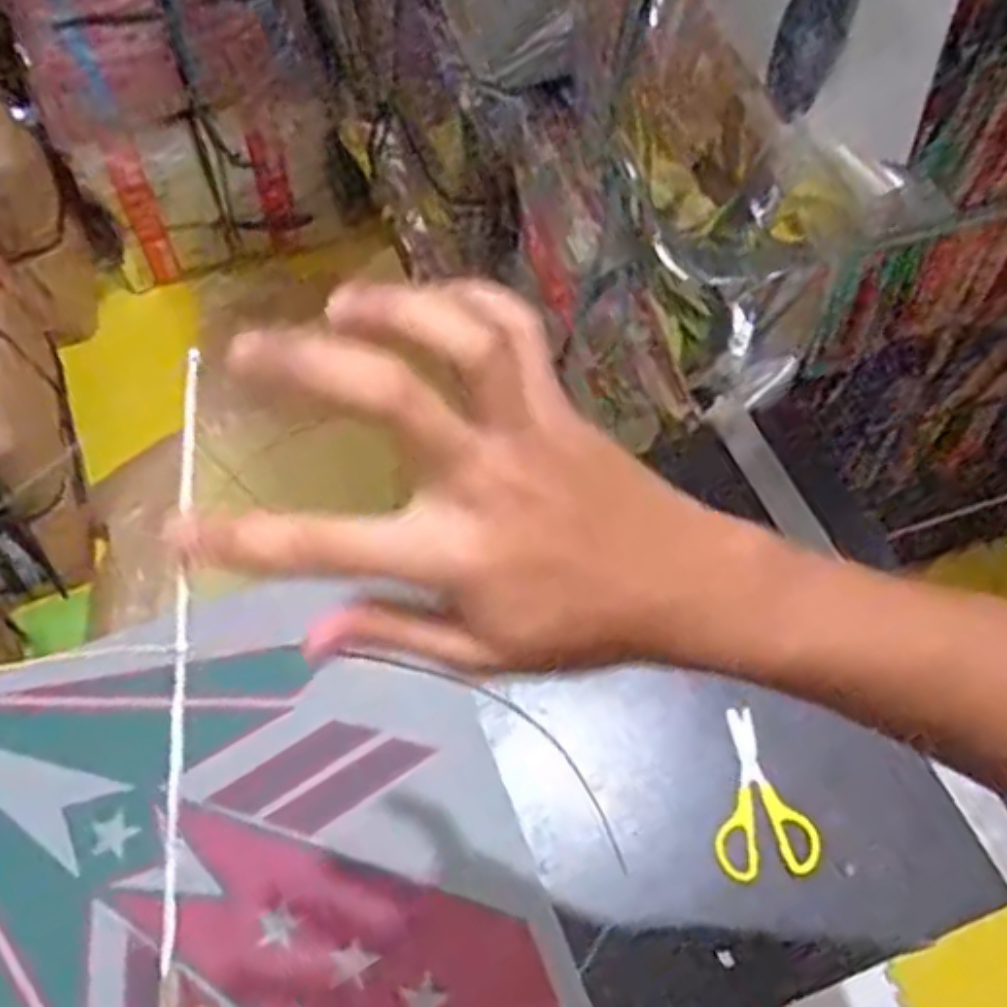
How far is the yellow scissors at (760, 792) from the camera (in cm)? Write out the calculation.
Edge pixels: (748, 707), (748, 884)
Physical size across the line of sight ≈ 12.3 cm
Size in pixels = 884 - 707 = 177 px
Focal length ≈ 1100 px
Depth = focal length · physical size / size in pixels = 1100 · 12.3 / 177 = 76.4 cm
